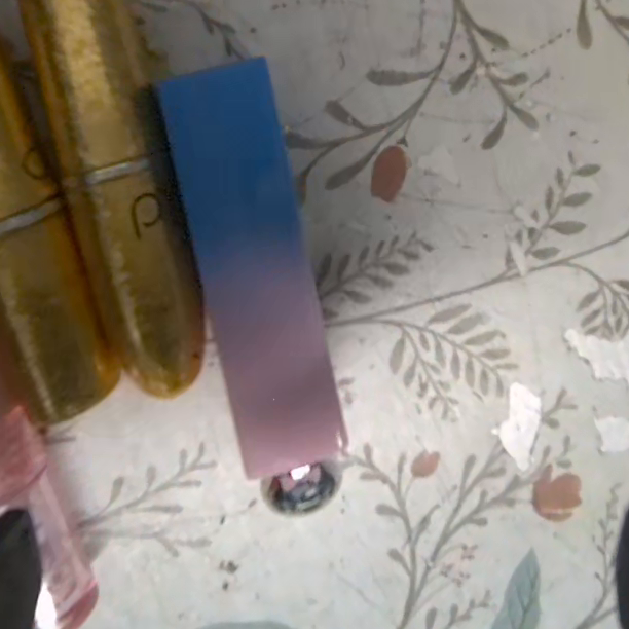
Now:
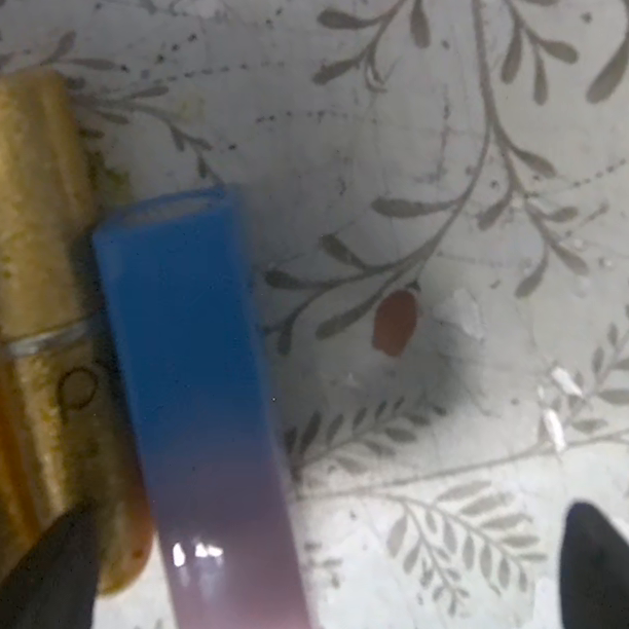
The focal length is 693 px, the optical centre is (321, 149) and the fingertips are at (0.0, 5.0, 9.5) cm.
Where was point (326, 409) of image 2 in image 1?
[336, 250]
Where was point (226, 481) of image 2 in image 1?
[269, 293]
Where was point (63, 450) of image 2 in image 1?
[135, 262]
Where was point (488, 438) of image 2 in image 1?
[467, 268]
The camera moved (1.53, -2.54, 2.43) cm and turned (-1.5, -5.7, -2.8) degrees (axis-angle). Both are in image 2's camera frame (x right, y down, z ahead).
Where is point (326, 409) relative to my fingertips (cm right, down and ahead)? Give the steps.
In image 1: (336, 250)
Lens distortion: small
With the camera's turn undone = (336, 250) rotated by (1.5, 5.7, 2.8) degrees = (401, 234)
Shift in y = 234 - 409 = -175 px
Pixels from centre = 234 - 149 = 85 px
Depth = (focal length * move down - pixels from centre * move ahead) / shift = (693 * (-2.54) - 85 * 2.43) / (-175) = (-1760.22 - 206.55) / (-175) = -1966.77 / (-175) = 11.2 cm
Right of the camera ≈ 0.1 cm
Down from the camera ≈ 4.0 cm
From the fingertips = (right, down, depth) - fingertips = (0.1, 4.0, 11.2) - (0.0, 5.0, 9.5) = (0.1, -1.0, 1.7) cm
Between the fingers? no
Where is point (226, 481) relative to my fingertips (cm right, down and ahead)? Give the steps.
In image 1: (269, 293)
Lens distortion: small
With the camera's turn undone = (269, 293) rotated by (1.5, 5.7, 2.8) degrees = (332, 273)
Shift in y = 273 - 481 = -208 px
Pixels from centre = 273 - 149 = 124 px
Depth = (focal length * move down - pixels from centre * move ahead) / shift = (693 * (-2.54) - 124 * 2.43) / (-208) = (-1760.22 - 301.32) / (-208) = -2061.54 / (-208) = 9.9 cm
Right of the camera ≈ -1.4 cm
Down from the camera ≈ 4.4 cm
From the fingertips = (right, down, depth) - fingertips = (-1.4, 4.4, 9.9) - (0.0, 5.0, 9.5) = (-1.4, -0.6, 0.4) cm
Between the fingers? maybe
